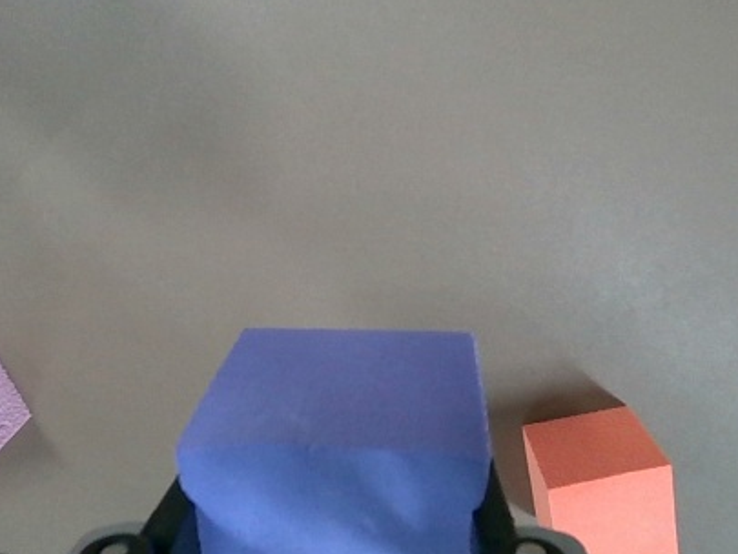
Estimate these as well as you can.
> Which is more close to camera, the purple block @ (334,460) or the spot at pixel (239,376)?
the purple block @ (334,460)
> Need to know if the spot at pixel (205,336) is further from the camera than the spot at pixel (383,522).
yes
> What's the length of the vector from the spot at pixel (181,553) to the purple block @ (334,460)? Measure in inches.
1.3 inches
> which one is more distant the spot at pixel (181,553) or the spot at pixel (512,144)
the spot at pixel (512,144)
